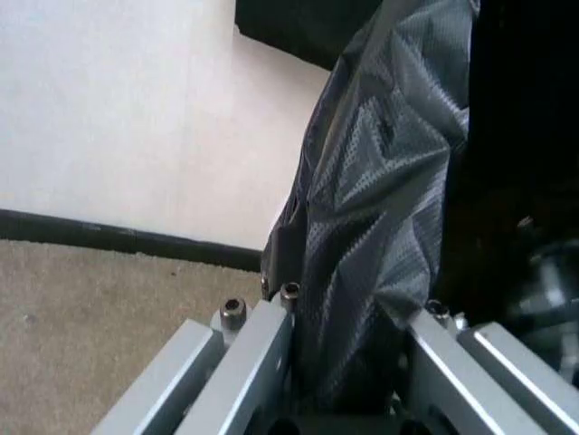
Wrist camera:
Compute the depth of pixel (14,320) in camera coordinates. 48.2 cm.
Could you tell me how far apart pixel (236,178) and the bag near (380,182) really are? 49.3 cm.
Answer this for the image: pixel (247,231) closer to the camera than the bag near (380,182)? No.
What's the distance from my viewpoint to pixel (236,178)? 55.1 cm.
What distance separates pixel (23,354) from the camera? 46.1 cm.
